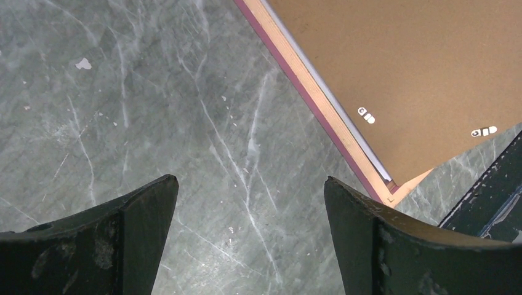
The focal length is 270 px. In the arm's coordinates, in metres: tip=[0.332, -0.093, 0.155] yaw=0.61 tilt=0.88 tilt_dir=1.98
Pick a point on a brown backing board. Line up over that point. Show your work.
Brown backing board: at (415, 59)
Spot straight below the gripper: (224, 161)
Offset right in the image ≈ 0.182 m
Offset up in the image ≈ 0.106 m
Image right, in the arm's axes = (cos(yaw), sin(yaw)) = (cos(0.61), sin(0.61)) = (0.820, 0.573)
Image up, in the arm's axes = (-sin(yaw), cos(yaw)) = (-0.573, 0.820)
Move = offset right × image right + offset up × image up = 0.182 × (0.820, 0.573) + 0.106 × (-0.573, 0.820) = (0.089, 0.191) m
New position = tip + move = (0.332, -0.093) + (0.089, 0.191) = (0.421, 0.098) m
Length of the move = √(0.089² + 0.191²) = 0.211 m
Lined up already (within 0.02 m)? 0.211 ≥ 0.02, so no
